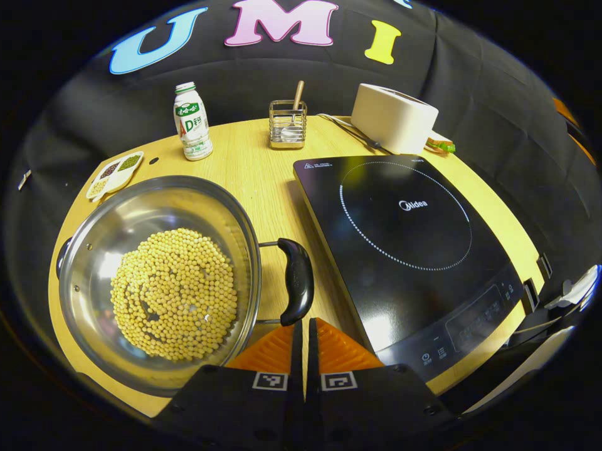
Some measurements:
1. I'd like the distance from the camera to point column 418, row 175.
The camera is separated from point column 418, row 175 by 10.5 in.
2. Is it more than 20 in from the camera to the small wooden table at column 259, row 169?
no
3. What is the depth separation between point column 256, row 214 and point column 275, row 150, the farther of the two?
Compared with point column 256, row 214, point column 275, row 150 is farther from the lens by 4.8 in.
